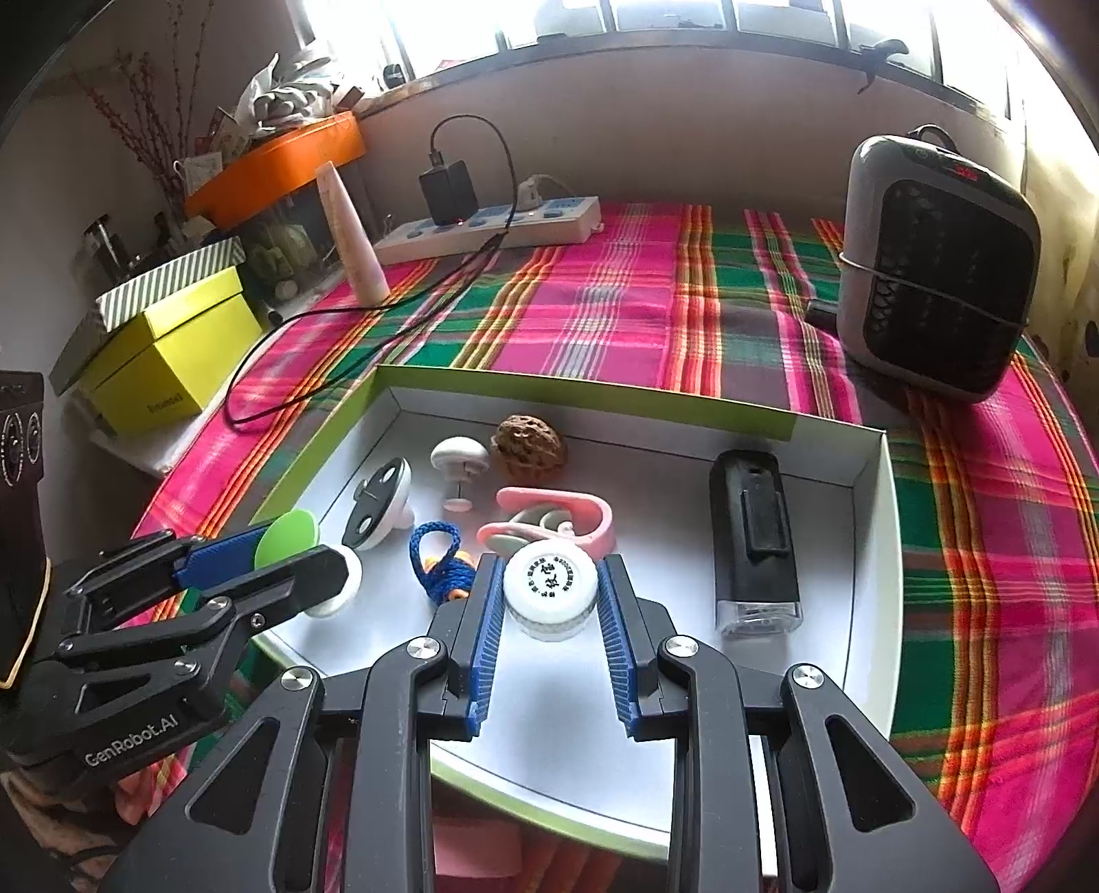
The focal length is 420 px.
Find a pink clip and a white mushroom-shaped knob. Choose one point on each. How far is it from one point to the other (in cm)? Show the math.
Pink clip: at (540, 513), depth ≈ 15.5 cm
White mushroom-shaped knob: at (459, 457), depth ≈ 17.1 cm
Difference across the image ≈ 3.9 cm
Depth difference = 17.1 - 15.5 = 1.6 cm
Straight-line distance = sqrt(difference across the image^2 + depth difference^2) = sqrt(3.9^2 + 1.6^2) = 4.2 cm
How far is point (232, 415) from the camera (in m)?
0.298
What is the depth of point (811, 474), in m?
0.148
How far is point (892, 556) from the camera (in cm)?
9.5
